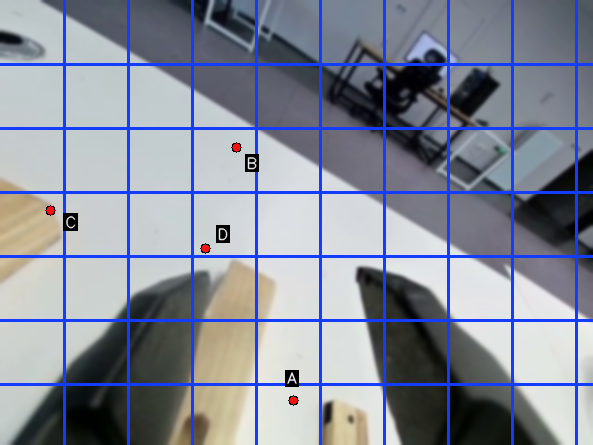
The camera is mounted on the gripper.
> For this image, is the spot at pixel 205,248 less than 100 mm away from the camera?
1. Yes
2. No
2.
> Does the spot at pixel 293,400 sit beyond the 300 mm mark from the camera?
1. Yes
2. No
2.
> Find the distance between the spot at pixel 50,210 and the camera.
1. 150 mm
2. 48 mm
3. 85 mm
1.
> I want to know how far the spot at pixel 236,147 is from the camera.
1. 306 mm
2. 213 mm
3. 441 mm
1.
